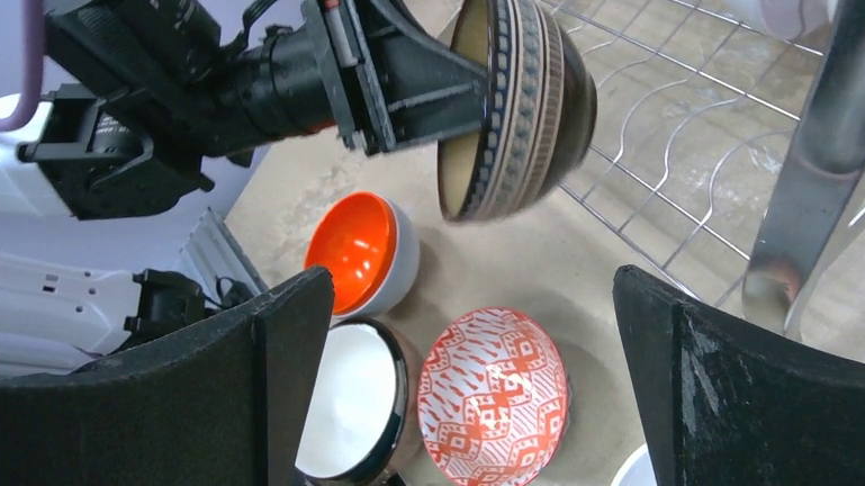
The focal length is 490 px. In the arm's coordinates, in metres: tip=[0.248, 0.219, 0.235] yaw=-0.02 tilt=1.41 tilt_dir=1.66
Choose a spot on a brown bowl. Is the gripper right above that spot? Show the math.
Brown bowl: at (503, 164)
Where the gripper would land: (672, 380)
Gap right in the image ≈ -0.002 m
Gap up in the image ≈ 0.055 m
Image right, in the arm's axes = (cos(yaw), sin(yaw)) = (cos(-0.02), sin(-0.02)) = (1.000, -0.020)
Image up, in the arm's axes = (-sin(yaw), cos(yaw)) = (0.020, 1.000)
Move = gap right · image right + gap up · image up = -0.002 · (1.000, -0.020) + 0.055 · (0.020, 1.000) = (-0.001, 0.055) m
Target = tip + move = (0.248, 0.219) + (-0.001, 0.055) = (0.247, 0.274) m
Distance to move = √((-0.001)² + 0.055²) = 0.055 m
Lined up (within 0.02 m)? 0.055 ≥ 0.02, so no
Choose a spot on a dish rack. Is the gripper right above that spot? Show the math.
Dish rack: at (702, 83)
Where the gripper would land: (672, 380)
Gap right in the image ≈ 0.063 m
Gap up in the image ≈ 0.213 m
Image right, in the arm's axes = (cos(yaw), sin(yaw)) = (cos(-0.02), sin(-0.02)) = (1.000, -0.020)
Image up, in the arm's axes = (-sin(yaw), cos(yaw)) = (0.020, 1.000)
Move = gap right · image right + gap up · image up = 0.063 · (1.000, -0.020) + 0.213 · (0.020, 1.000) = (0.067, 0.212) m
Target = tip + move = (0.248, 0.219) + (0.067, 0.212) = (0.315, 0.431) m
Distance to move = √(0.067² + 0.212²) = 0.222 m
Lined up (within 0.02 m)? 0.222 ≥ 0.02, so no
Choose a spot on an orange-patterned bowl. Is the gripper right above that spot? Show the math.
Orange-patterned bowl: at (494, 385)
Where the gripper would land: (672, 380)
Gap right in the image ≈ -0.123 m
Gap up in the image ≈ 0.007 m
Image right, in the arm's axes = (cos(yaw), sin(yaw)) = (cos(-0.02), sin(-0.02)) = (1.000, -0.020)
Image up, in the arm's axes = (-sin(yaw), cos(yaw)) = (0.020, 1.000)
Move = gap right · image right + gap up · image up = -0.123 · (1.000, -0.020) + 0.007 · (0.020, 1.000) = (-0.123, 0.009) m
Target = tip + move = (0.248, 0.219) + (-0.123, 0.009) = (0.125, 0.228) m
Distance to move = √((-0.123)² + 0.009²) = 0.123 m
Lined up (within 0.02 m)? 0.123 ≥ 0.02, so no
